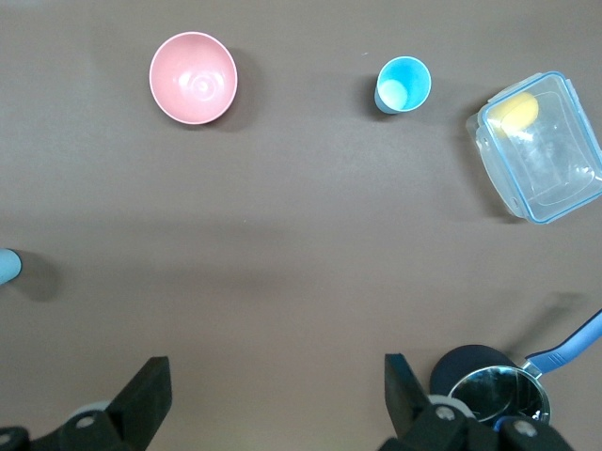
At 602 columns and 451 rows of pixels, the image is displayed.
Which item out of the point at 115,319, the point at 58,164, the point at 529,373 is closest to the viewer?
the point at 529,373

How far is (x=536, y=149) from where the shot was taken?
540 millimetres

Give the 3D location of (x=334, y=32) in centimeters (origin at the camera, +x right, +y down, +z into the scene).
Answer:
(5.0, -31.0, 57.5)

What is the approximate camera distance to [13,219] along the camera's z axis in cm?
62.5

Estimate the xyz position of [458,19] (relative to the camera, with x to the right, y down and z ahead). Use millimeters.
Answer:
(245, -329, 569)

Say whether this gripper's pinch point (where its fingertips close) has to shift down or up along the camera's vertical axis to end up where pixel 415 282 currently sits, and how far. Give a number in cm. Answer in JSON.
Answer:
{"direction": "down", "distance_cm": 3.7}

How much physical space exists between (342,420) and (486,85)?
637mm

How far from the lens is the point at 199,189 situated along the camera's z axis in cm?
61.4

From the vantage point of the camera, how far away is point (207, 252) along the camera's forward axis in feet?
2.07

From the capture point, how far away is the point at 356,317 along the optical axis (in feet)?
2.11

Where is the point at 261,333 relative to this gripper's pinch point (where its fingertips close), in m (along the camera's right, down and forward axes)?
(-0.063, 0.130, 0.486)

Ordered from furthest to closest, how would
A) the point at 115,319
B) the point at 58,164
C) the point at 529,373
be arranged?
the point at 115,319 > the point at 58,164 > the point at 529,373

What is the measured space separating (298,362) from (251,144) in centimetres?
39.4

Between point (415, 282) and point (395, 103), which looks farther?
point (415, 282)

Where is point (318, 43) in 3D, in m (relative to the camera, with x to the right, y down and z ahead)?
(0.024, -0.293, 0.578)

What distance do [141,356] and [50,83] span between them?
1.619 feet

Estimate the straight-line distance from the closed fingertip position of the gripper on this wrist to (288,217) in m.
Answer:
0.46

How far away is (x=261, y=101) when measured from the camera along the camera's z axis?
0.59 m

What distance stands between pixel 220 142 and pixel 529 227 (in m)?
0.54

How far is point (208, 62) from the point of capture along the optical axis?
56.6cm

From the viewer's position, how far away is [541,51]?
1.883 ft

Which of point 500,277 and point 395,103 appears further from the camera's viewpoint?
point 500,277

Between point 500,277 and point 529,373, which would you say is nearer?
point 529,373

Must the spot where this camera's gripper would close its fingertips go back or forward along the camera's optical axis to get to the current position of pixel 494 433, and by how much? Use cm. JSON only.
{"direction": "back", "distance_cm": 6.3}

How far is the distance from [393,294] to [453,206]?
0.598 feet

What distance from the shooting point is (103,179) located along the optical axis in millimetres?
614

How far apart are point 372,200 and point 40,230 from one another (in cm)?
57.7
